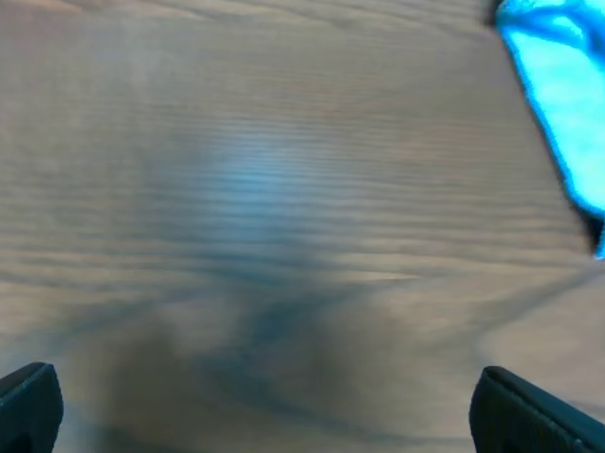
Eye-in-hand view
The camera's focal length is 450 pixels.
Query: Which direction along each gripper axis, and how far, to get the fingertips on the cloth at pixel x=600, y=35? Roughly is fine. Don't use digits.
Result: Right two hundred forty-three millimetres, up fifty-seven millimetres, forward two hundred seventy-seven millimetres.
